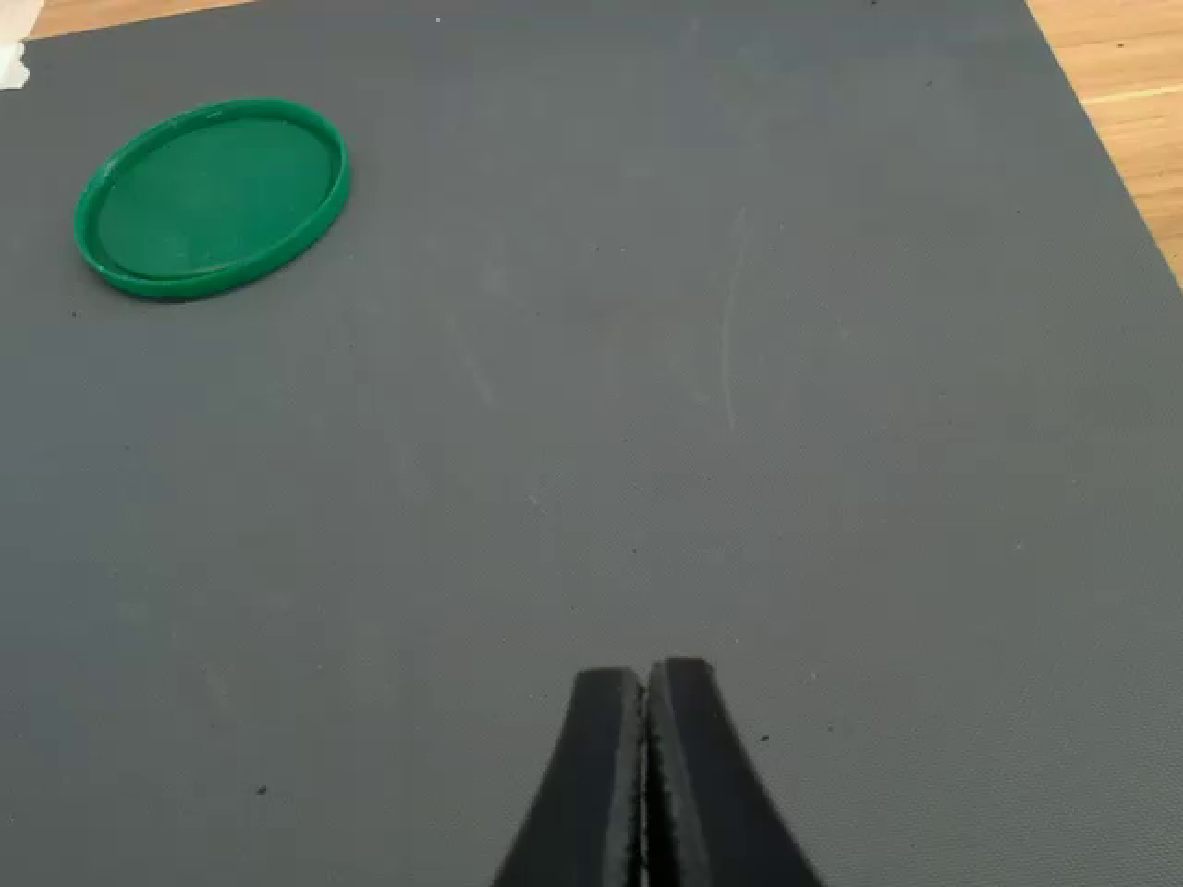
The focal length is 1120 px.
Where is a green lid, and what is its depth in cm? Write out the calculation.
Pixel: (228, 189)
Opposite edges: (82, 251), (344, 146)
Size in the image = √((344 - 82)² + (251 - 146)²) = 282 px
Real size ≈ 8.7 cm
Distance = focal length · real size / size in the image = 1120 · 8.7 / 282 = 34.6 cm
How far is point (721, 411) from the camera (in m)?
0.283
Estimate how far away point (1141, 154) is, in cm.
31.7
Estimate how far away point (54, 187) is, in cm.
38.0
